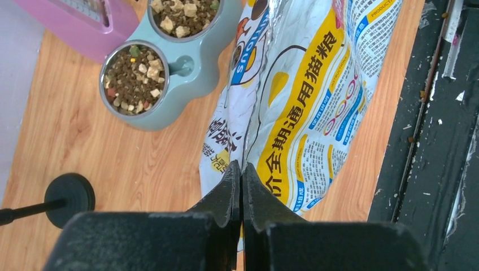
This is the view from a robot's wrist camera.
Operator: In which lateral direction, left or right, does the pale green twin-bowl feeder at (190,53) sit relative to the gripper?
Robot: Left
Operator: Project the fingertip-to-pale green twin-bowl feeder at (190,53) vector onto the approach axis: how long is it?
Robot: Approx. 262 millimetres
